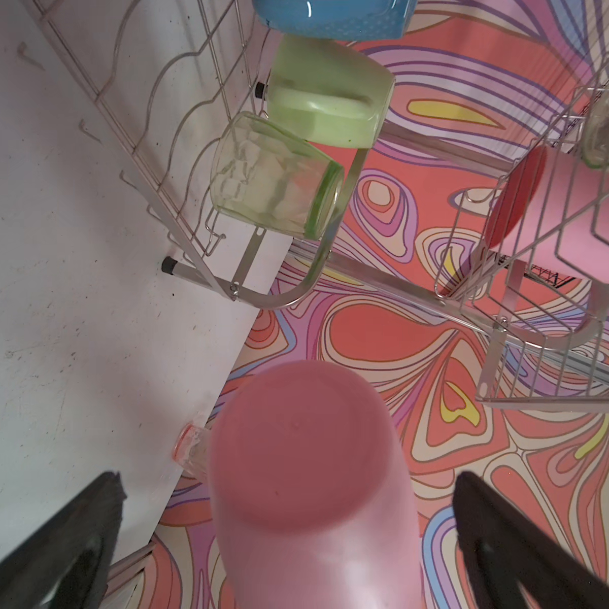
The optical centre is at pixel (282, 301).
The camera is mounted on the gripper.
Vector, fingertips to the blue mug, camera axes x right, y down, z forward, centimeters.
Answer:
(3.5, -22.3, 13.0)
